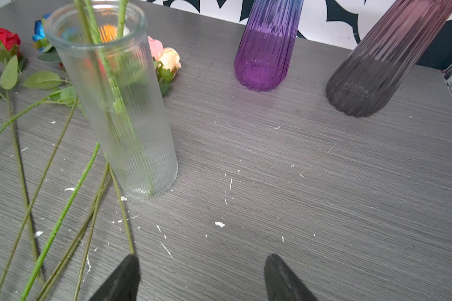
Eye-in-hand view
Would shifting the gripper slightly rightward, as seen by the camera, bring it nearer to the mauve vase @ (363, 84)?
Yes
Reading the image from right to left, which do you come to first, the mauve vase @ (363, 84) or the purple-blue vase @ (267, 42)?
The mauve vase
